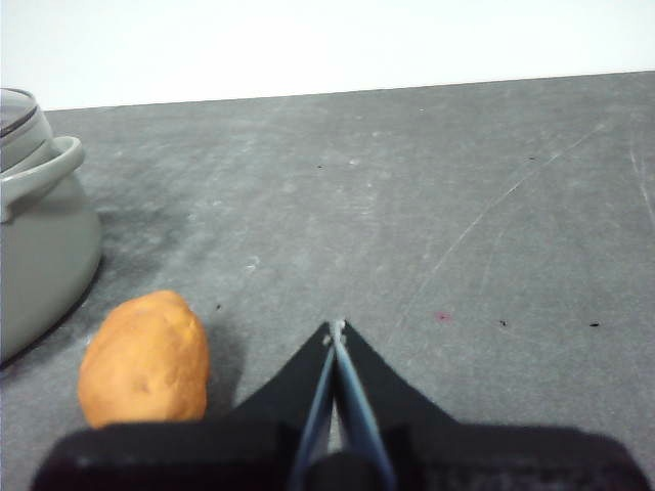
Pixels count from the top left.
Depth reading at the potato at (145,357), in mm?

226

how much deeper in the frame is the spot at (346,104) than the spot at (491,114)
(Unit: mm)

101

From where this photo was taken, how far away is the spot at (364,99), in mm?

707

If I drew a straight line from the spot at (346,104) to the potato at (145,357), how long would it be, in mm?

547

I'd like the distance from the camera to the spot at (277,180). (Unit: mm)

502

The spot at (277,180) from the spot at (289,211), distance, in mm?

73

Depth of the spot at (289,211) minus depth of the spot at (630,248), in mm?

106

